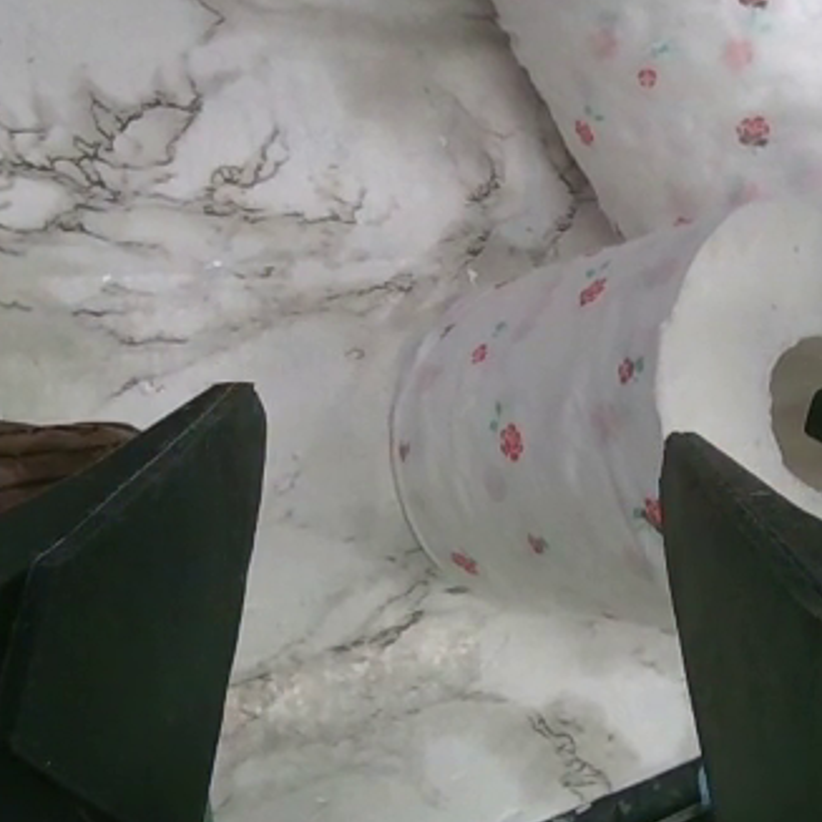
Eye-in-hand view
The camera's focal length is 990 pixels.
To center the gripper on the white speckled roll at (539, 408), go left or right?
Right.
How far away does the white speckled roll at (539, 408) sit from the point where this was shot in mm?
238 mm.
